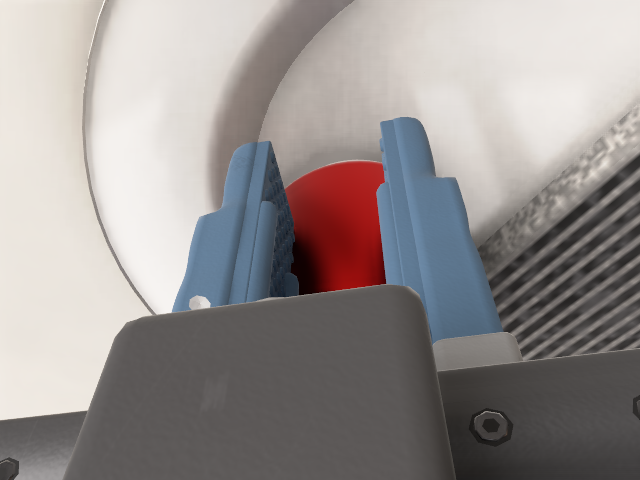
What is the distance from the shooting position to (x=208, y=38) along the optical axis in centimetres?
15.7

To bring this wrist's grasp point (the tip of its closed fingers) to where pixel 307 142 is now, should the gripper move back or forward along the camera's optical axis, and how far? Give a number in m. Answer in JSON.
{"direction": "forward", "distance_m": 0.033}

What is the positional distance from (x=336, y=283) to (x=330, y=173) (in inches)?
1.88

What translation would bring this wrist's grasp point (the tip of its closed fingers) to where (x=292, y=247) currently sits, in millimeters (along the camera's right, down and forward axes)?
(-11, 19, 3)

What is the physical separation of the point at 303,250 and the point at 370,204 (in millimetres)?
24

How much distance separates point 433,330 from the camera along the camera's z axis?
0.298 feet

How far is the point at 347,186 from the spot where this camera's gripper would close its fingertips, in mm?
15

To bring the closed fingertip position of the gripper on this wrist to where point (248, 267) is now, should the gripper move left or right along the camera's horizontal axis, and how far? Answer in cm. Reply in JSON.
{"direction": "left", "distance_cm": 1.8}

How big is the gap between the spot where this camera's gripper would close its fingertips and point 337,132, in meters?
0.04

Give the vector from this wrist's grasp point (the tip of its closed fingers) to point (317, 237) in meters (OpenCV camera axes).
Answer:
(-0.004, 0.017, 0.000)

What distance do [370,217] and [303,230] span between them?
19 millimetres

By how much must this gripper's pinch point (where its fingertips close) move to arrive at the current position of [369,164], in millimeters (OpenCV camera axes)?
(11, -6, 22)

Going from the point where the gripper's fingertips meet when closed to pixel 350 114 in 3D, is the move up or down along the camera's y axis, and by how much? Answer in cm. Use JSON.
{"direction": "up", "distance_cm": 2.2}

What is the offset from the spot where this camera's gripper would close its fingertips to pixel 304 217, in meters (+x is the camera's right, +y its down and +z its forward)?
(-0.008, 0.011, 0.010)

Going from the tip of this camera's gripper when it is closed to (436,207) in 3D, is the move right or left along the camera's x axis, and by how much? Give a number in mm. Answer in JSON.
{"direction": "right", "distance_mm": 19}

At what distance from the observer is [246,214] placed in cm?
12.6

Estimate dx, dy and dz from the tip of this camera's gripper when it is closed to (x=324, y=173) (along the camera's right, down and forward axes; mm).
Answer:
(-2, -3, 22)

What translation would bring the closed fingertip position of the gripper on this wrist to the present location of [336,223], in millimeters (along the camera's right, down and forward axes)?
(1, 13, 2)

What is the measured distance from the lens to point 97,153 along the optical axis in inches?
7.02

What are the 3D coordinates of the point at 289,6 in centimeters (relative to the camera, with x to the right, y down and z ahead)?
(-0.8, -6.1, 15.4)
